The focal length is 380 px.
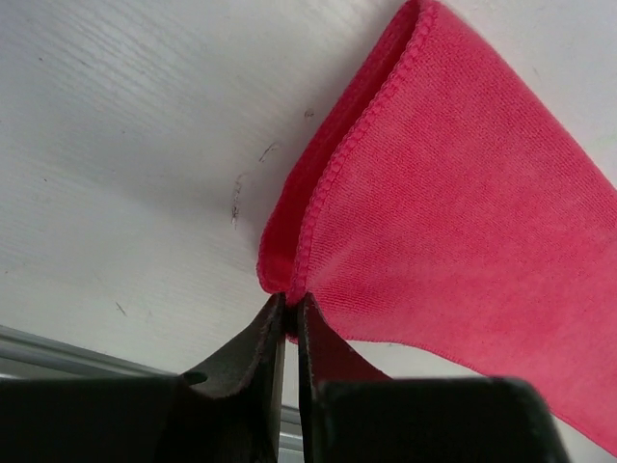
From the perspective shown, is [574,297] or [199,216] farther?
[574,297]

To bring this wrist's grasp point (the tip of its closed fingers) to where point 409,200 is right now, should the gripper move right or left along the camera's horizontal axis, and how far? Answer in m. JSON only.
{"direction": "right", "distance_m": 0.053}

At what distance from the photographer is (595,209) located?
0.671 ft

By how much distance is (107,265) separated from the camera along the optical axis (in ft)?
0.580

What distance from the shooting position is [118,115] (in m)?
0.142

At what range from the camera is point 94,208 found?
0.161 metres

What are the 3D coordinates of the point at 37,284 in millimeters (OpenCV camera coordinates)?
(-131, 23, 176)

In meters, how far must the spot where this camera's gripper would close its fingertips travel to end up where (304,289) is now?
0.007

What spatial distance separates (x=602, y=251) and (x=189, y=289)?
243 mm

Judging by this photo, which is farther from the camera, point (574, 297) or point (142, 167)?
point (574, 297)

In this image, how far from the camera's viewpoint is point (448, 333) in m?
0.243

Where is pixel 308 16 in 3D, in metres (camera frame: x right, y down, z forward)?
(-0.002, -0.079, 0.135)

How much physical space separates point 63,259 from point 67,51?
0.091m

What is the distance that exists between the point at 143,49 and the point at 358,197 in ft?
0.336

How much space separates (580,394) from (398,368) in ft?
0.602

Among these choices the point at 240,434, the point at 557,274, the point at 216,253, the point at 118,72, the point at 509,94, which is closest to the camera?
the point at 240,434

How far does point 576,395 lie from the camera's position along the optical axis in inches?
12.43

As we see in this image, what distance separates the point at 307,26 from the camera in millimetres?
137

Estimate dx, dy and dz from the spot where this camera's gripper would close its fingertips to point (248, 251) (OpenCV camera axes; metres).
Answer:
(-0.025, -0.016, 0.037)

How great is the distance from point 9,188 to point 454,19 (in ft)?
0.615

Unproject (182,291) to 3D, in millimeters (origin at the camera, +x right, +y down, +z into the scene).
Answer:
(-68, 29, 192)

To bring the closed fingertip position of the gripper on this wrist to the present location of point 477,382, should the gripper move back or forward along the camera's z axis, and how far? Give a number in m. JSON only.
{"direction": "back", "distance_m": 0.115}

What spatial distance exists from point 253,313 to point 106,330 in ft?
0.254

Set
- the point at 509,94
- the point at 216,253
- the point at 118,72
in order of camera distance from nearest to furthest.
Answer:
the point at 118,72, the point at 509,94, the point at 216,253

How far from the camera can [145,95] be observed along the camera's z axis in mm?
140

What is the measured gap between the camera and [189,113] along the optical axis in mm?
146

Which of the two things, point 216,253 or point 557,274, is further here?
point 557,274
